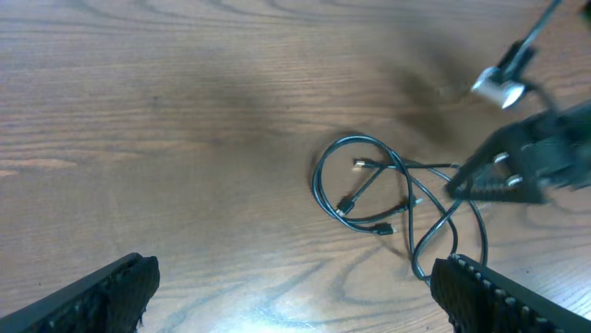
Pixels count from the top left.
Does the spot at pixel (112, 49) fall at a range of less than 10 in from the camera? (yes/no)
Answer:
No.
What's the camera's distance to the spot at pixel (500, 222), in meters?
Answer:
I'd estimate 0.471 m.
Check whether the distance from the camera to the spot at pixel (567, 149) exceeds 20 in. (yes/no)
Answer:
No.
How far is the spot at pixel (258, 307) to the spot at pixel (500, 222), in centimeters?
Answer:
Just about 39.3 cm.
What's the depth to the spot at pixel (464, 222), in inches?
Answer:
Somewhere near 18.0 in.
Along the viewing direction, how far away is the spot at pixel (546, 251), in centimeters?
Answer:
I'd say 47.2 cm.
